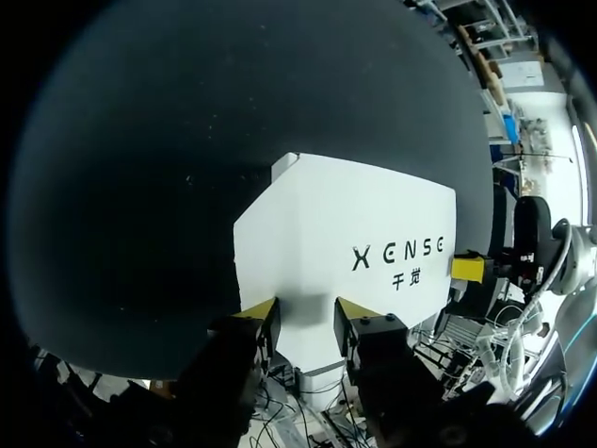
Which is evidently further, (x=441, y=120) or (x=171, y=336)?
(x=441, y=120)

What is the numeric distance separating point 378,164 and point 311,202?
10.5 cm

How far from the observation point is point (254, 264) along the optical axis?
0.394ft

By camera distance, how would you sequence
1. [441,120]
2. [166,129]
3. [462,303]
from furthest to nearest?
[462,303] > [441,120] > [166,129]

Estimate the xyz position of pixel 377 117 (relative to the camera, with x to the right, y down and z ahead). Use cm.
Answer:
(7.8, -10.9, 16.9)

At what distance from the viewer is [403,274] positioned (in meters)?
0.144

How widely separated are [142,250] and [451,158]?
1.301 feet

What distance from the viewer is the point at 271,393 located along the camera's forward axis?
0.717 m

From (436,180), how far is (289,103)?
0.214 metres

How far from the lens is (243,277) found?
0.126m

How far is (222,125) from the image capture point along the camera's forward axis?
11.9cm

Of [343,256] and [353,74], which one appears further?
[353,74]

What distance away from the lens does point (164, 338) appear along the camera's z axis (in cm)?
11.1

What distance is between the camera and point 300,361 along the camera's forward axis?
111 mm

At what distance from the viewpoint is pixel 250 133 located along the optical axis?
127 mm

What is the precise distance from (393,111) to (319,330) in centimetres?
22.4

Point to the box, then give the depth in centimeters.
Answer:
(355,234), 12.0 centimeters

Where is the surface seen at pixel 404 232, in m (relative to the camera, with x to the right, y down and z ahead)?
(0.084, 0.006, 0.141)
